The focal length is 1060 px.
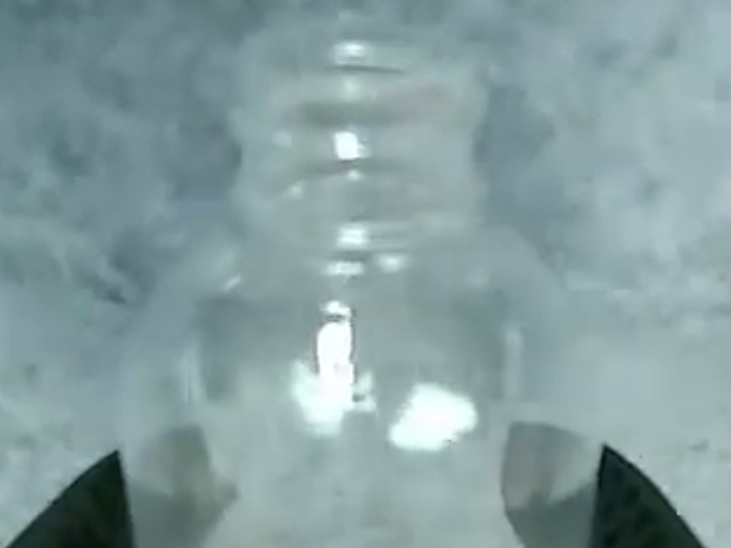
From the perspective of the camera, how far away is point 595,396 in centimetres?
11.6

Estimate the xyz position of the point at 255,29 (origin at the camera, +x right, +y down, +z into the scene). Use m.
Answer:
(-0.011, -0.024, 0.103)

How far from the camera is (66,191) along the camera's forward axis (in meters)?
0.115

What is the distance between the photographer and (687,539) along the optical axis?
101mm

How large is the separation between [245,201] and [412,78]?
2.1 cm

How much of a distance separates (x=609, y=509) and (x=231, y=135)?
5.4 centimetres

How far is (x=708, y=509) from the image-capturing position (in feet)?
0.417

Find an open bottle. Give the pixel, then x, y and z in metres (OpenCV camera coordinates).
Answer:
[358, 158], at (-0.001, -0.011, 0.099)

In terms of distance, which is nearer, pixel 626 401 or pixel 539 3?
pixel 539 3

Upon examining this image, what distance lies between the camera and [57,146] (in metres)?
0.112

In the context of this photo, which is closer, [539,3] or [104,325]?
[539,3]

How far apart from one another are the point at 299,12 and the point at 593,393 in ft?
0.168

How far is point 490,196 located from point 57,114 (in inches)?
1.78

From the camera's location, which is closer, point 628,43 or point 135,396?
point 628,43

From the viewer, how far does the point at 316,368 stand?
0.354ft

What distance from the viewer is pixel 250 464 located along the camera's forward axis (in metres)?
0.109

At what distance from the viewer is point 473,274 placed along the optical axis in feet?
0.345

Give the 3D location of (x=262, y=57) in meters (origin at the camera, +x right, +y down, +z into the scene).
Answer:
(-0.010, -0.021, 0.104)
